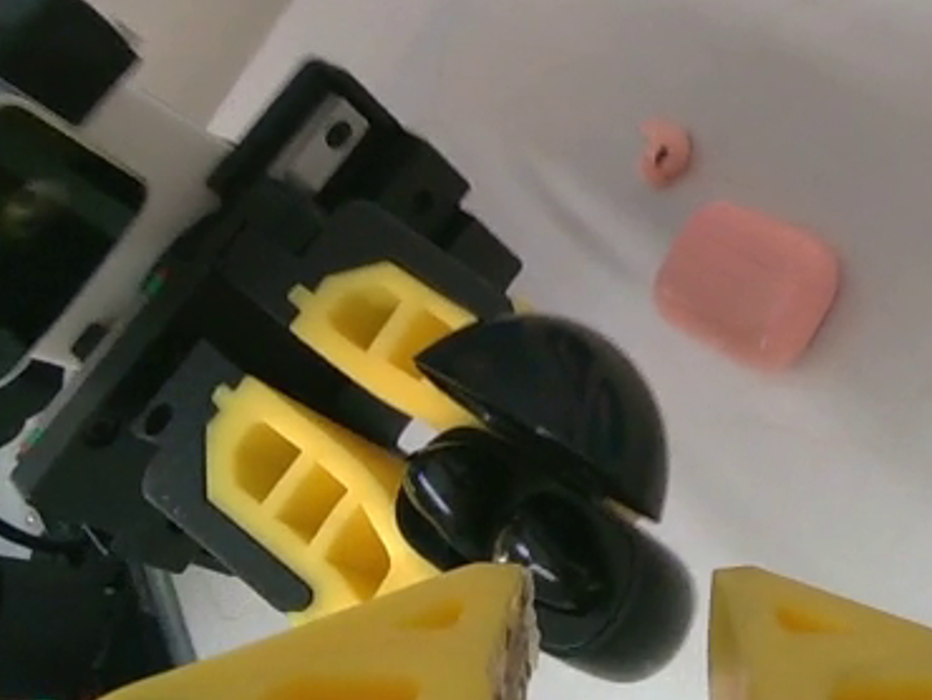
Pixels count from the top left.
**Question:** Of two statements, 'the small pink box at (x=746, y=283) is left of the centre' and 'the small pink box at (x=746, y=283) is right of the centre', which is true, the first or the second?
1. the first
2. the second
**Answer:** 2

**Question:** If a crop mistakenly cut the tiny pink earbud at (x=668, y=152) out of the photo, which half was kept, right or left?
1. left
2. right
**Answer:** 1

